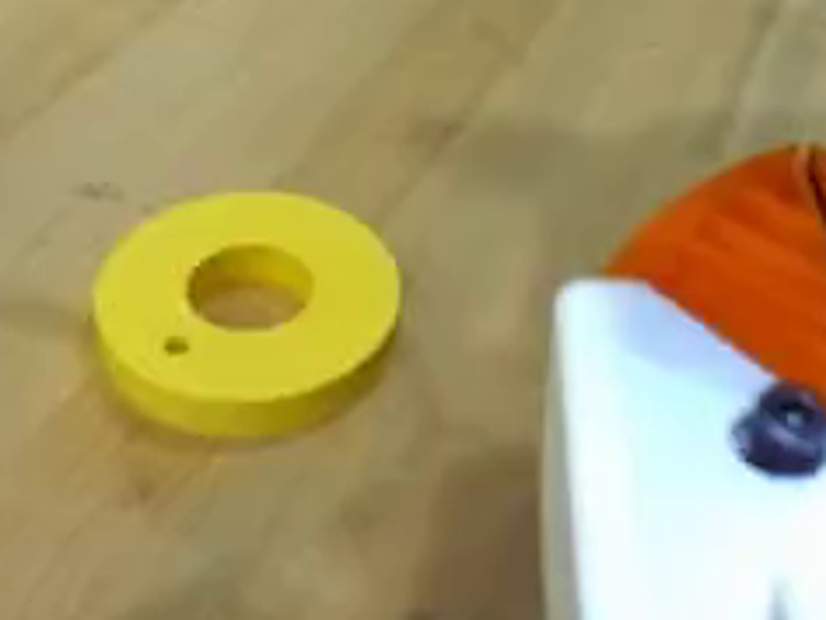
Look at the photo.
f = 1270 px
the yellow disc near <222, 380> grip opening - 3.4 in
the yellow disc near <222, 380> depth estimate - 13.6 in
